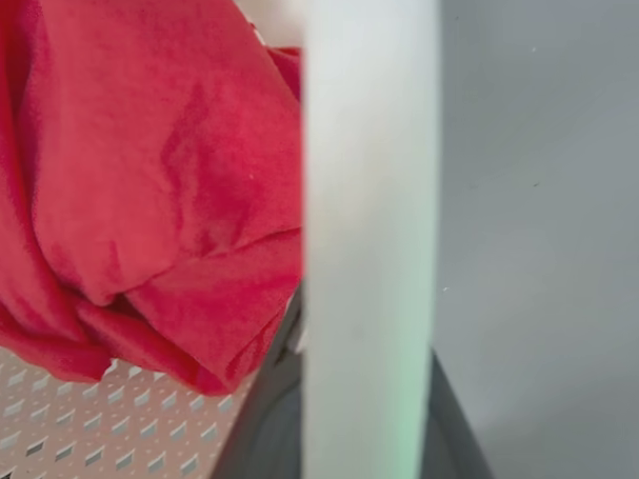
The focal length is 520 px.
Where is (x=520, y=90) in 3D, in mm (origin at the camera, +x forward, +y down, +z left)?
(298, -87, -116)

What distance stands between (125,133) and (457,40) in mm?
203

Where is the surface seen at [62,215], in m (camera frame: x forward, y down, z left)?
(0.196, -0.009, 0.095)

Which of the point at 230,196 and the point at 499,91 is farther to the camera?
the point at 499,91

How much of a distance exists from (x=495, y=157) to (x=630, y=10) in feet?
0.336

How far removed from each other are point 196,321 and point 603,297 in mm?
240

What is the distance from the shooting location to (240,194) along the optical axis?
0.635ft

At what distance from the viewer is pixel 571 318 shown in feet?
1.028

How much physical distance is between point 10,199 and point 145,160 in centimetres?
5.7

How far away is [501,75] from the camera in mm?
299

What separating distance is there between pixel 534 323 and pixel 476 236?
6.7 centimetres

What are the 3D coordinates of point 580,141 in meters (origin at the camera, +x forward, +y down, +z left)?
(0.294, -0.056, -0.150)

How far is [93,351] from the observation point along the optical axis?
8.43 inches

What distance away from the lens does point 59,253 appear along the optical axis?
7.91 inches

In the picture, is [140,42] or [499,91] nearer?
[140,42]

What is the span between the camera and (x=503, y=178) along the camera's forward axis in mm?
311

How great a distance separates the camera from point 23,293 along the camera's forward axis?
20.4 cm

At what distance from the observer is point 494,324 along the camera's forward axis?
328 mm

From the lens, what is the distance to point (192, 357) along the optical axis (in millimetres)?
221

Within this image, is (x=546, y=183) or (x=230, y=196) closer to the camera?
(x=230, y=196)

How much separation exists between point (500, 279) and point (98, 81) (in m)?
0.248
